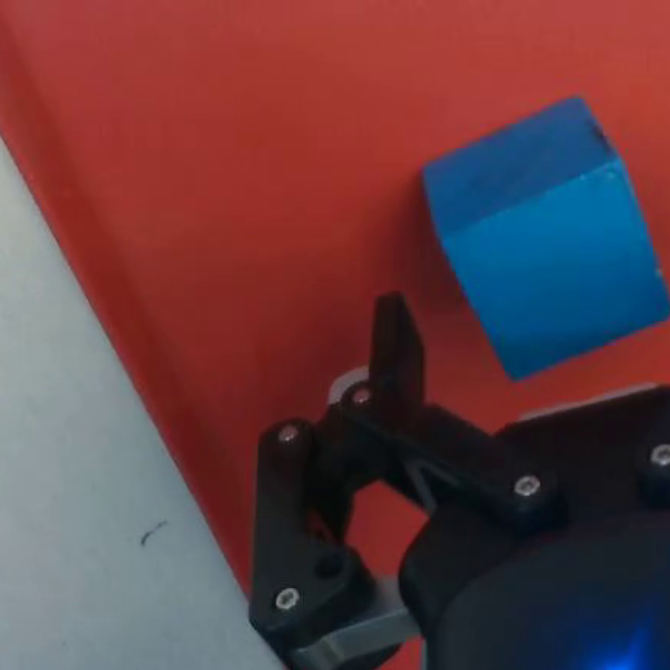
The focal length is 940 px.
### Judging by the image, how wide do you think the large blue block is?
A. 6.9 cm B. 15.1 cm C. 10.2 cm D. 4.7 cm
D

